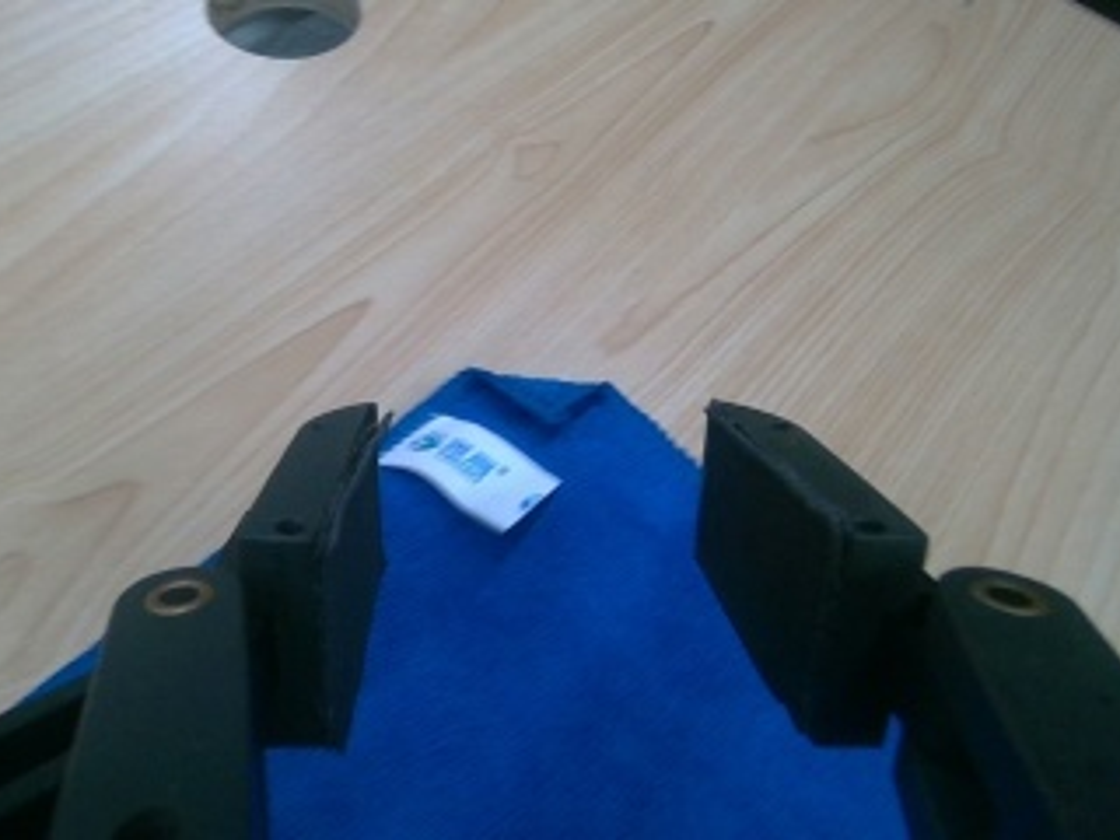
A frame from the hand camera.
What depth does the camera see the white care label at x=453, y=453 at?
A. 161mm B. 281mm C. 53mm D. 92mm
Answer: A. 161mm
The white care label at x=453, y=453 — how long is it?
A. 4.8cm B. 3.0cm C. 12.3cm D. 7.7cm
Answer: B. 3.0cm
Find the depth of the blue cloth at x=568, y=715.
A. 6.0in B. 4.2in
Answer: A. 6.0in
